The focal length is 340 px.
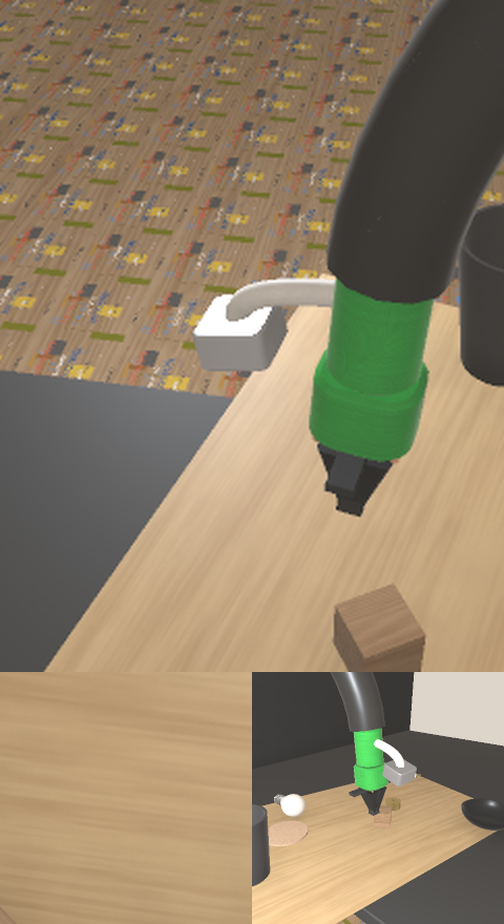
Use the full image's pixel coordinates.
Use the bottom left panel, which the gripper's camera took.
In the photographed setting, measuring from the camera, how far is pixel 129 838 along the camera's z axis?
0.160 meters

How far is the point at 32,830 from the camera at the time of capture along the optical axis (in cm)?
15.6

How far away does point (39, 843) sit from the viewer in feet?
0.515

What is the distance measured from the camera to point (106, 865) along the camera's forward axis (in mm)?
161
